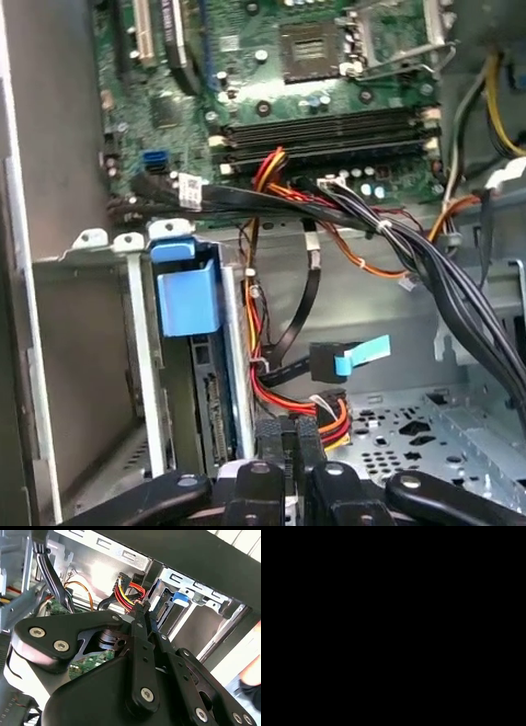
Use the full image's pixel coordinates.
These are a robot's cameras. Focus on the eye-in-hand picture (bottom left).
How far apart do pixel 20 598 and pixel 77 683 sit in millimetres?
191

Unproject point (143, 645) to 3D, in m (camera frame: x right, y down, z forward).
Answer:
(0.008, 0.010, 0.093)

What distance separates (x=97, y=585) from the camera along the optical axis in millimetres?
316

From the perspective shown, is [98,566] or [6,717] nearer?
[98,566]

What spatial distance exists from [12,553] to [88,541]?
176mm

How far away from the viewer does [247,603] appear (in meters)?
0.157

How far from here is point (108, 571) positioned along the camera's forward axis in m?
0.303

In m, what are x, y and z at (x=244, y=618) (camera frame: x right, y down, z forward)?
(0.119, -0.010, 0.166)

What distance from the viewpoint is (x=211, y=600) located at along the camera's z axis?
0.170 meters

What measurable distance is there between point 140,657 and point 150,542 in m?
0.095

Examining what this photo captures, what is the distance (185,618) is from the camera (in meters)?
0.185

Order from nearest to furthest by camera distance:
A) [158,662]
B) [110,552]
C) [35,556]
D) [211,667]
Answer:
[158,662], [110,552], [35,556], [211,667]

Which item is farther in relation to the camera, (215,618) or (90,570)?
(90,570)

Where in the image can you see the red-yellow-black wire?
(124, 596)

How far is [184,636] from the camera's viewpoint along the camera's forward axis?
11.02 inches

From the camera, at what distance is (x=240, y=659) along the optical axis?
439 millimetres

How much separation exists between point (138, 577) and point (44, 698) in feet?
0.805

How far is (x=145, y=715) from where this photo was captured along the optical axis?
2.36 inches
